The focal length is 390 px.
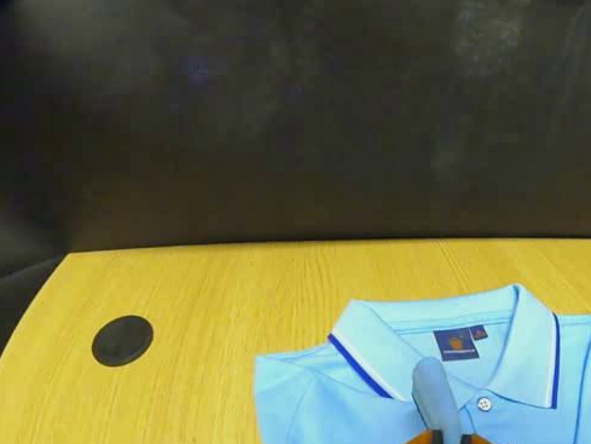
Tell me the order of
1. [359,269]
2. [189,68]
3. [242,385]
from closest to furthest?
[242,385]
[189,68]
[359,269]

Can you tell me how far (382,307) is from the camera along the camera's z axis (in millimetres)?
268

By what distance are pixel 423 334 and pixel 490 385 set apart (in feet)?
0.206

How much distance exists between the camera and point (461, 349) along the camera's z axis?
22.2 centimetres

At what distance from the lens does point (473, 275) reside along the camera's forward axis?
0.992 ft

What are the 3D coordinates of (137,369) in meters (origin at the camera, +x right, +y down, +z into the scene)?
(-0.129, 0.110, 0.256)

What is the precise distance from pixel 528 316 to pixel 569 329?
0.112 ft

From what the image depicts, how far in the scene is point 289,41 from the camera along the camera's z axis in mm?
267

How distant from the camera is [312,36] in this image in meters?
0.264

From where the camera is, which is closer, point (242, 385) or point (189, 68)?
point (242, 385)

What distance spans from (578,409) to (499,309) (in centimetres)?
10.6

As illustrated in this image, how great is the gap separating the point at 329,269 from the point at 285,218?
0.209 feet

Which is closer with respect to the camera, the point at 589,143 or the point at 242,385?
the point at 242,385

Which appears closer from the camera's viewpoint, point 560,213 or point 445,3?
point 445,3

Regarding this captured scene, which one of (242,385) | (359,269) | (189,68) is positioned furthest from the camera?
(359,269)

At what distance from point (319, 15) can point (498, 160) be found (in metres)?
0.208

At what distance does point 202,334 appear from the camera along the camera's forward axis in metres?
0.282

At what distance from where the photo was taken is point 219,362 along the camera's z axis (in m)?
0.254

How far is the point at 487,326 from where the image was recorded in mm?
235

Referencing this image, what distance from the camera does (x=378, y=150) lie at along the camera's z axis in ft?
1.008

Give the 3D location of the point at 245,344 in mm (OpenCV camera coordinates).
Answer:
(-40, 95, 267)

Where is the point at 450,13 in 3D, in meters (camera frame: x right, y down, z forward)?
(0.093, -0.187, 0.244)

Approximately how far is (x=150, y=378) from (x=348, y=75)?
282mm
